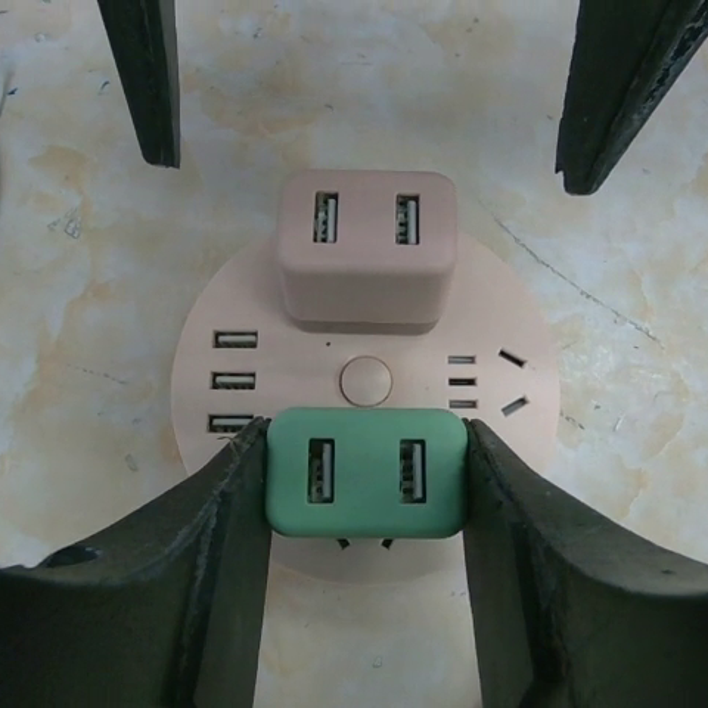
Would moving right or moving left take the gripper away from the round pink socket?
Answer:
left
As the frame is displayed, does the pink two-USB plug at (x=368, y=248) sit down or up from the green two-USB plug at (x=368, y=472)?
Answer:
up
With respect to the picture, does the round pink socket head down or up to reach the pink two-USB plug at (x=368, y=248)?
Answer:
up
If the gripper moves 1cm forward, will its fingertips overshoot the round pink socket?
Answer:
no
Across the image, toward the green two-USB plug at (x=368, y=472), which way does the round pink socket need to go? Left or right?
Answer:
left
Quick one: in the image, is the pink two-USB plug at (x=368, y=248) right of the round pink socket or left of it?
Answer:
left
